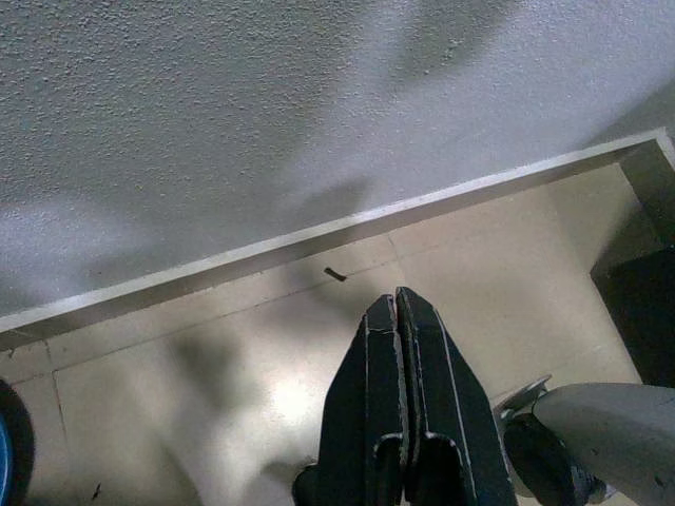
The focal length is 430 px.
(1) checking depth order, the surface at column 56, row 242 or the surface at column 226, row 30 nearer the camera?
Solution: the surface at column 226, row 30
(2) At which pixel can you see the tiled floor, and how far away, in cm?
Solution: column 212, row 369, 66 cm
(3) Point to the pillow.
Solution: I can't answer that: there isn't a pillow in the photo.
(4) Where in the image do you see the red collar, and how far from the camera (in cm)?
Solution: I can't spot any red collar.
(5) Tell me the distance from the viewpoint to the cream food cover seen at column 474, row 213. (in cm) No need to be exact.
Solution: I can't tell, because I don't see any cream food cover.
